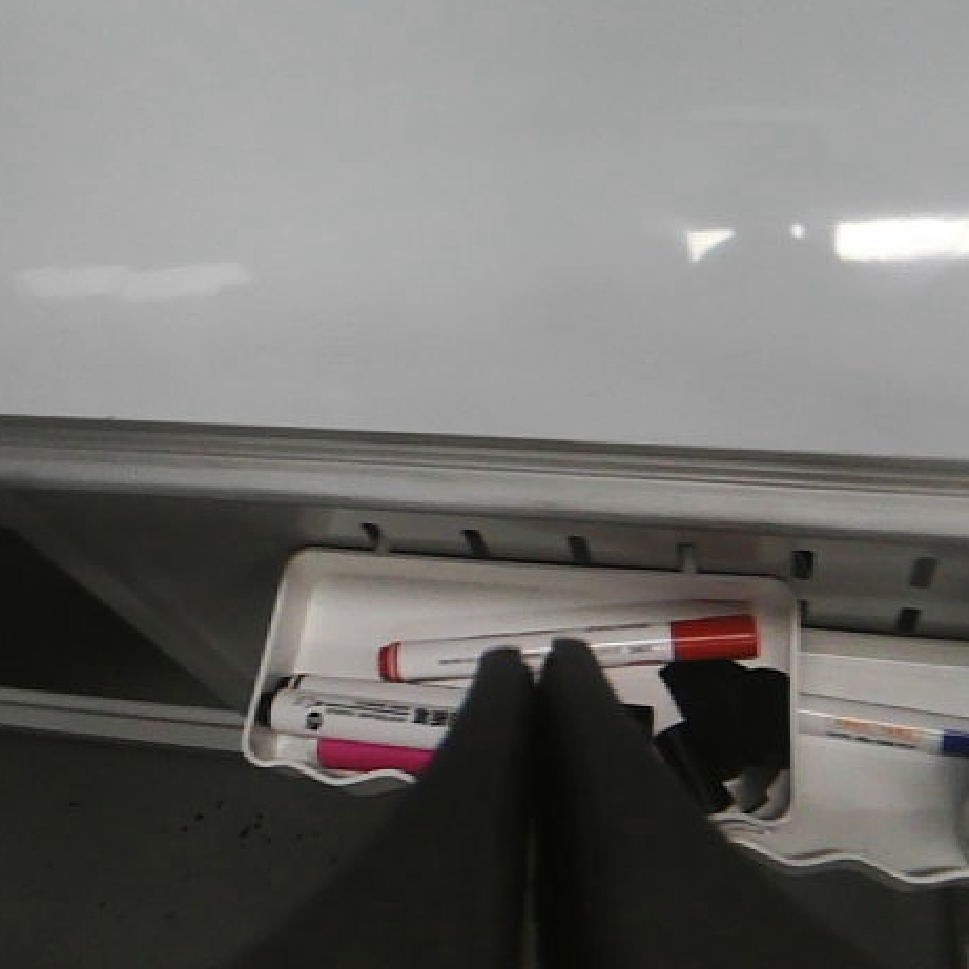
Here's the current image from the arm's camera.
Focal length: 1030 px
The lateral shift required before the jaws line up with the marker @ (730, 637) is 6.6 centimeters to the right.
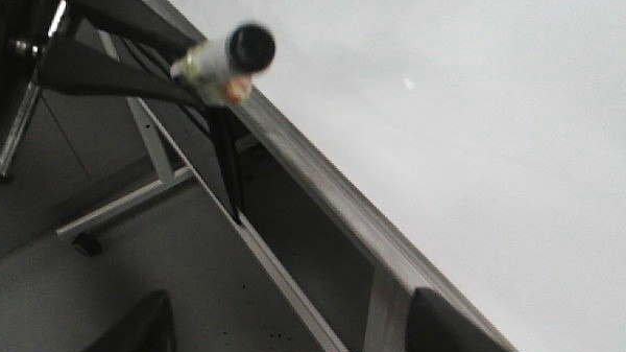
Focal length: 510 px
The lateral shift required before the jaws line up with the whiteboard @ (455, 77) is 8.2 centimeters to the right.
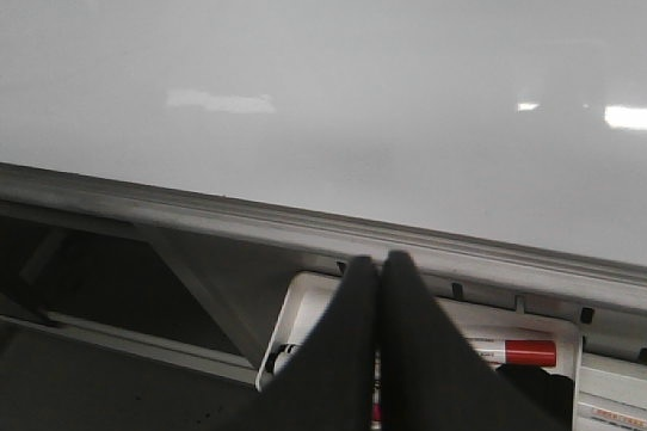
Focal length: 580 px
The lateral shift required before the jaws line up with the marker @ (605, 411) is 13.4 centimeters to the right.
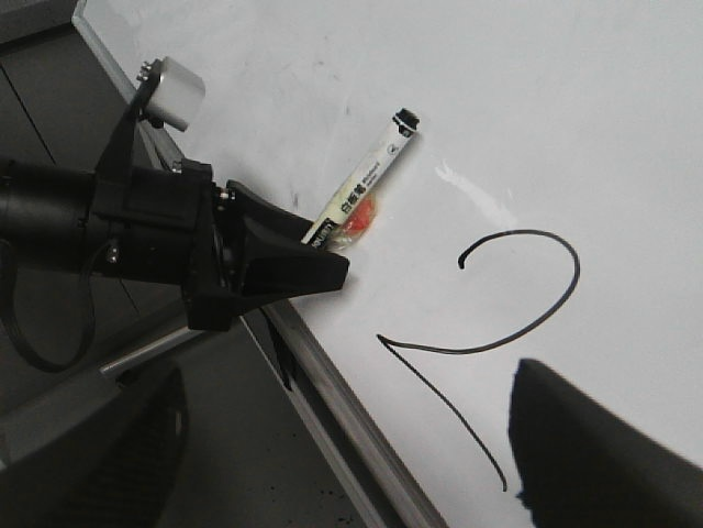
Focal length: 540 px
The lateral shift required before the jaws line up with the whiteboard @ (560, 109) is 10.6 centimeters to the right.
